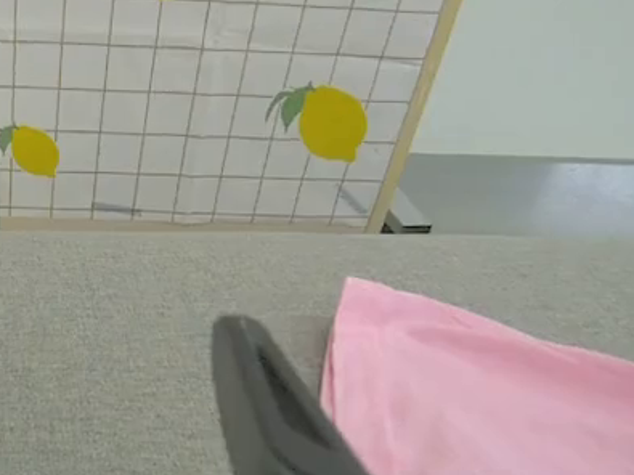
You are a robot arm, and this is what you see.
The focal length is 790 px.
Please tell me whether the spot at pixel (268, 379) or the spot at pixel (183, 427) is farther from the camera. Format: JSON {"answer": "spot at pixel (183, 427)"}
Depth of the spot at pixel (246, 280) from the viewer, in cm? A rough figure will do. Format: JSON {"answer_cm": 37}
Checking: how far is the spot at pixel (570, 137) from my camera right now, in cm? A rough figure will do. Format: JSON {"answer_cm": 130}
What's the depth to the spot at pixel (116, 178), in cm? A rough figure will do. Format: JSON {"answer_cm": 88}
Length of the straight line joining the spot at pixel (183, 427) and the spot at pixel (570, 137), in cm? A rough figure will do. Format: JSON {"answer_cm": 112}
